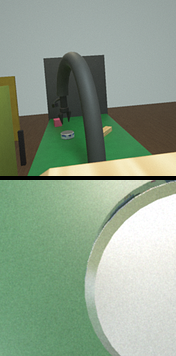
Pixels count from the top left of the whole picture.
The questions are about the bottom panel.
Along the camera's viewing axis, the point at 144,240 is 16.5 cm out.
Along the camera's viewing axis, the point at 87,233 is 20.2 cm out.
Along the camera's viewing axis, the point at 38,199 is 19.9 cm out.
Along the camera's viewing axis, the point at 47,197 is 19.9 cm out.
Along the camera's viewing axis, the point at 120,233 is 16.5 cm out.
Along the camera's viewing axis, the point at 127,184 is 19.4 cm out.
